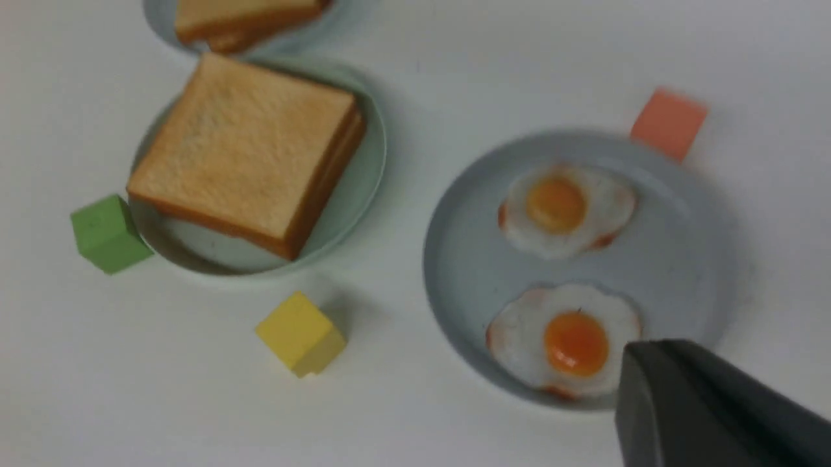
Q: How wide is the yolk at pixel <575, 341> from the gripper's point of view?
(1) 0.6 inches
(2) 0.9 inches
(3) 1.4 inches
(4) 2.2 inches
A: (3)
